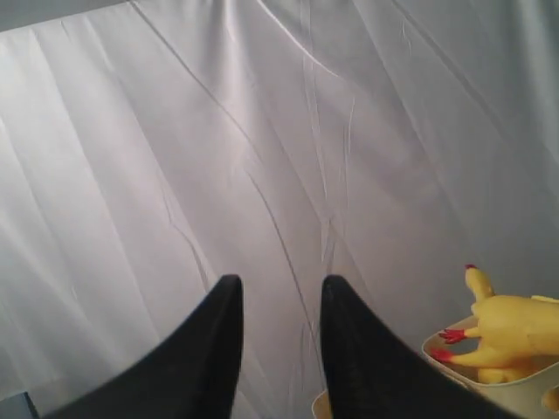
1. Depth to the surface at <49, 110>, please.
81.7 cm
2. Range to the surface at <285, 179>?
84.4 cm
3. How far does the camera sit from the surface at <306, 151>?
85.1 cm
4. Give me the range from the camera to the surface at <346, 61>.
86.0 cm
